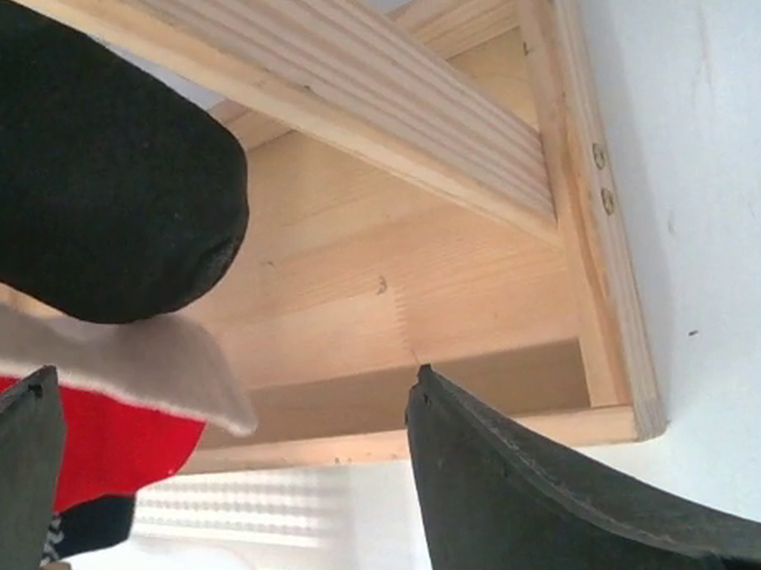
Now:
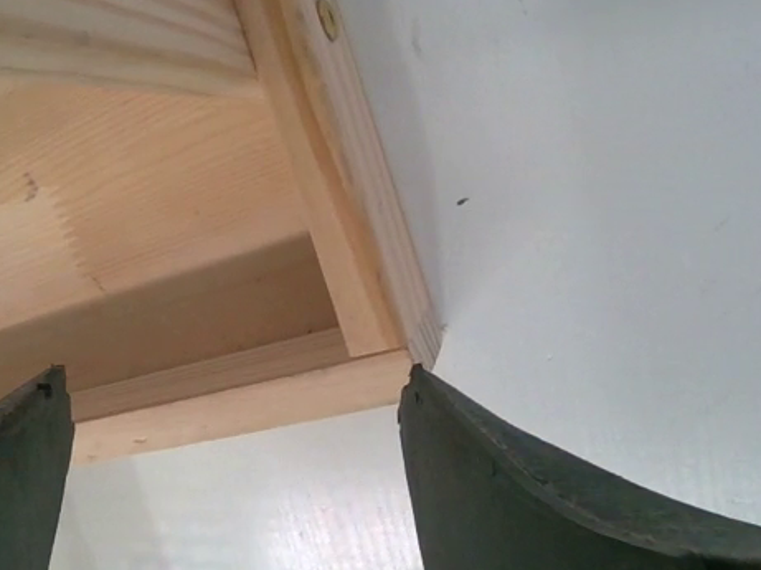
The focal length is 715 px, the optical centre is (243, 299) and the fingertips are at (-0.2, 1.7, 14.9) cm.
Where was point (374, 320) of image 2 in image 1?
[611, 383]
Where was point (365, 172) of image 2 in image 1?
[620, 293]
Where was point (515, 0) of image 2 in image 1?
[745, 206]
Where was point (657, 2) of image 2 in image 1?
out of view
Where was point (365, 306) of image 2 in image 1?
[606, 371]
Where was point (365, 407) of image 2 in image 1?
[594, 443]
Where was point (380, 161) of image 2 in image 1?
[633, 294]
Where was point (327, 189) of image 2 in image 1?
[592, 297]
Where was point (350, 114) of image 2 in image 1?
[615, 258]
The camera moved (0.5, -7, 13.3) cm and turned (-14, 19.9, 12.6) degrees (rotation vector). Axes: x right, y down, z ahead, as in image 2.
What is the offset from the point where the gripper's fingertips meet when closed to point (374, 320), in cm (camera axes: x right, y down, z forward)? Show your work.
Same point in image 1: (611, 383)
Lens distortion: small
With the camera's turn undone = (611, 383) rotated by (14, -19.9, -12.6) degrees = (328, 158)
Disparity in y = 158 - 320 = -162 px
Pixels from centre = 158 - 299 = -141 px
Depth = (focal length * move down - pixels from centre * move ahead) / disparity = (715 * (-7) - (-141) * 13.3) / (-162) = (-5005 - (-1875.3)) / (-162) = -3129.7 / (-162) = 19.3 cm
Right of the camera = (x - centre x) * depth / focal length = (374 - 243) * 19.3 / 715 = 3.5 cm
Down from the camera = (y - centre y) * depth / focal length = (320 - 299) * 19.3 / 715 = 0.6 cm
From the fingertips = (right, down, depth) - fingertips = (3.5, 0.6, 19.3) - (-0.2, 1.7, 14.9) = (3.7, -1.1, 4.4) cm
Would the fingertips close on that exact spot? no
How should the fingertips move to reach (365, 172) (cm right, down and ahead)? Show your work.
Same point in image 1: (620, 293)
Lens distortion: small
With the camera's turn undone = (620, 293) rotated by (14, -19.9, -12.6) degrees = (324, 73)
Disparity in y = 73 - 172 = -99 px
Pixels from centre = 73 - 299 = -226 px
Depth = (focal length * move down - pixels from centre * move ahead) / disparity = (715 * (-7) - (-226) * 13.3) / (-99) = (-5005 - (-3005.8)) / (-99) = -1999.2 / (-99) = 20.2 cm
Right of the camera = (x - centre x) * depth / focal length = (365 - 243) * 20.2 / 715 = 3.4 cm
Down from the camera = (y - centre y) * depth / focal length = (172 - 299) * 20.2 / 715 = -3.6 cm
From the fingertips = (right, down, depth) - fingertips = (3.4, -3.6, 20.2) - (-0.2, 1.7, 14.9) = (3.6, -5.3, 5.3) cm
Would the fingertips close on that exact spot? no
